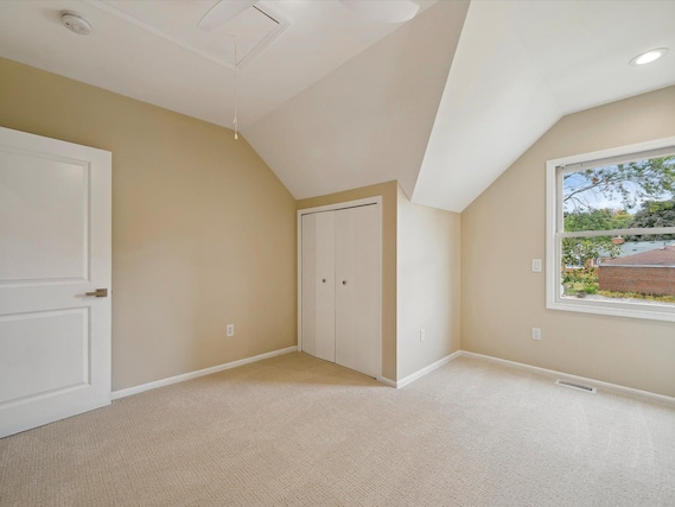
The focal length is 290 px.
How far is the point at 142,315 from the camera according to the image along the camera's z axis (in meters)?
2.60

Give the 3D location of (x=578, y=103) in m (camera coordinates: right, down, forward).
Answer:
(2.20, -1.37, 2.70)

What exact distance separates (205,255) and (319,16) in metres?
2.28

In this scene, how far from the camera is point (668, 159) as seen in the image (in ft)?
8.23

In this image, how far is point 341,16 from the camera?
1.71m

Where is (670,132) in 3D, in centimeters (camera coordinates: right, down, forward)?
(272, -99, 241)

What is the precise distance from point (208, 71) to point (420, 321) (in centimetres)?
287

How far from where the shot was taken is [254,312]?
3.38 metres

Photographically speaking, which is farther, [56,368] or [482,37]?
[56,368]

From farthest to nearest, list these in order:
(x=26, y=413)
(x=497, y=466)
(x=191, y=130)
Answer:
1. (x=191, y=130)
2. (x=26, y=413)
3. (x=497, y=466)

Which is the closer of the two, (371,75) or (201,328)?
(371,75)

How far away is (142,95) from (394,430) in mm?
3349

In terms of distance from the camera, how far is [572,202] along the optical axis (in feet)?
9.83

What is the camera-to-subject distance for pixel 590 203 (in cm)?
291

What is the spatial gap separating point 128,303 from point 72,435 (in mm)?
967

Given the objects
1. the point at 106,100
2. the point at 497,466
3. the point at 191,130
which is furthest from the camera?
the point at 191,130

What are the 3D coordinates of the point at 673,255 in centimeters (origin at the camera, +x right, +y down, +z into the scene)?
(281, 2, 248)

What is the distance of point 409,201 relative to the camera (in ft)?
9.56

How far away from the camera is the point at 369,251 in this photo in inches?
118

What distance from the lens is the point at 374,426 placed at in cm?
209

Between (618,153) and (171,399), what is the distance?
446 cm

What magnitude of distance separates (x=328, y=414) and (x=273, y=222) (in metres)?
2.22
